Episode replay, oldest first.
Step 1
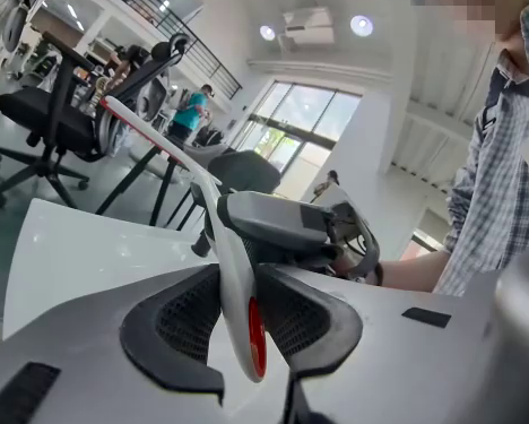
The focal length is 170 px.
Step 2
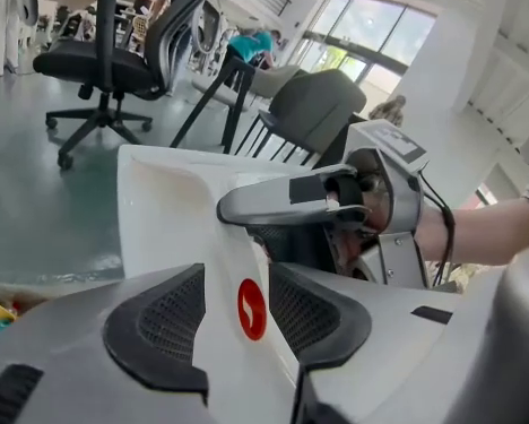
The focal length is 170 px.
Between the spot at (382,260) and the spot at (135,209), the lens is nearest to the spot at (382,260).
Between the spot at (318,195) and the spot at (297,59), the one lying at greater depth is the spot at (297,59).
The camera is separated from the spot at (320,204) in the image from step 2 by 0.11 m.
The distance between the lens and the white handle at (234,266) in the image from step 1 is 0.11 m.
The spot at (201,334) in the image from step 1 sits 0.09 m from the camera.
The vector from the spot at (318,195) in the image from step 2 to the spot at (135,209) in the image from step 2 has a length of 0.15 m.
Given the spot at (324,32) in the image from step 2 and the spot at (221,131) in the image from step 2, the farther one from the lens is the spot at (324,32) in the image from step 2.
